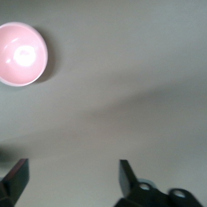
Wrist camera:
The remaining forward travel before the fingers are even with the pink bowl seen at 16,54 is 26.3 cm.
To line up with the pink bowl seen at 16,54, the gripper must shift left.
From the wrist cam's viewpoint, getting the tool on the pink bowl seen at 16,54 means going up.
